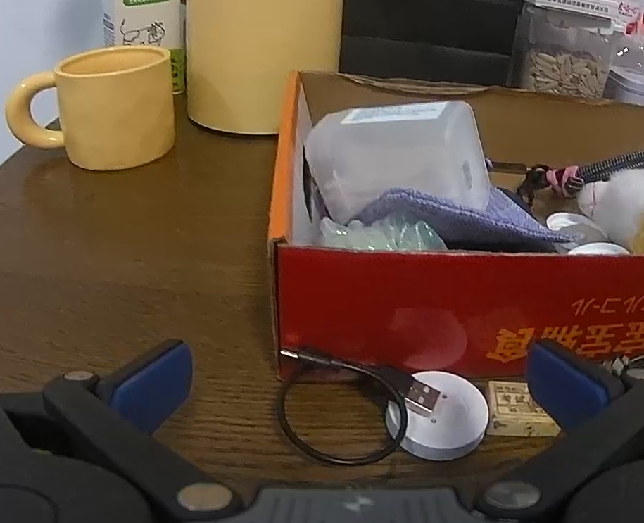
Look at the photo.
Taking depth into account, pixel (450, 49) and pixel (137, 190) are 14.0 inches apart.
Pixel (450, 49) lies at roughly 20.2 inches from the camera.
The picture puts pixel (137, 190) at a depth of 13.9 inches.
The additional distance from the camera to pixel (32, 50), beyond pixel (198, 236), is 13.2 inches.
The distance from the camera to pixel (49, 141) is 15.0 inches.
The camera sees pixel (168, 111) at a depth of 15.3 inches.
In camera coordinates, pixel (405, 146) has a depth of 9.7 inches.
